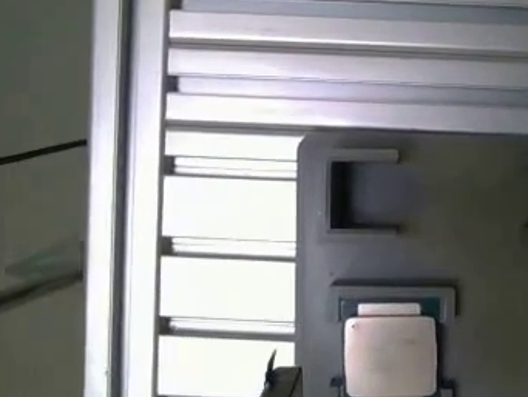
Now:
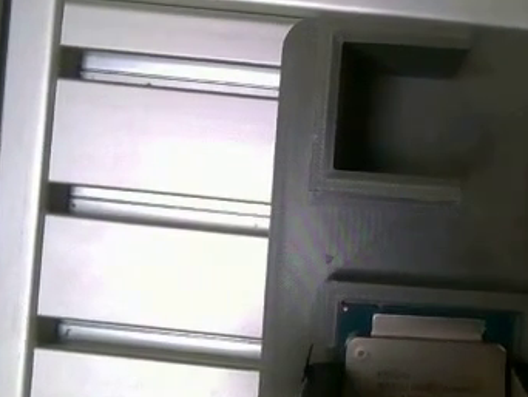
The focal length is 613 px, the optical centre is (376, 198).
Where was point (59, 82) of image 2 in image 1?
[165, 177]
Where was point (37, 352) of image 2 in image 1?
[161, 338]
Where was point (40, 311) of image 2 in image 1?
[161, 313]
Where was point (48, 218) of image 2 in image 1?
[163, 259]
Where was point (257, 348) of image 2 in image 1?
[291, 328]
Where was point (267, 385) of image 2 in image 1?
[299, 350]
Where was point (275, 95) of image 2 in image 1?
[294, 178]
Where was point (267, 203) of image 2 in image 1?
[294, 242]
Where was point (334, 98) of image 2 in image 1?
[329, 191]
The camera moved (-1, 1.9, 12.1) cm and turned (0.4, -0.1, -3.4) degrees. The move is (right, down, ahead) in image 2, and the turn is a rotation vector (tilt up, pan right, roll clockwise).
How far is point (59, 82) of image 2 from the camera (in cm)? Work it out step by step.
In image 1: (165, 177)
Lens distortion: small
With the camera's turn undone = (165, 177) rotated by (-0.4, 0.1, 3.4) degrees = (168, 169)
Shift in x = 168 − 59 = 109 px
Pixels from centre = 168 − 376 = -208 px
Depth = (focal length × move right − pixels from centre × move ahead) / shift = (613 × (-1) − (-208) × 12.1) / 109 = (-613 − (-2516.8)) / 109 = 1903.8 / 109 = 17.5 cm
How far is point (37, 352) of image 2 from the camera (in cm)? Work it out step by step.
In image 1: (161, 338)
Lens distortion: small
With the camera's turn undone = (161, 338) rotated by (-0.4, 0.1, 3.4) degrees = (154, 329)
Shift in x = 154 − 37 = 117 px
Pixels from centre = 154 − 376 = -222 px
Depth = (focal length × move right − pixels from centre × move ahead) / shift = (613 × (-1) − (-222) × 12.1) / 117 = (-613 − (-2686.2)) / 117 = 2073.2 / 117 = 17.7 cm
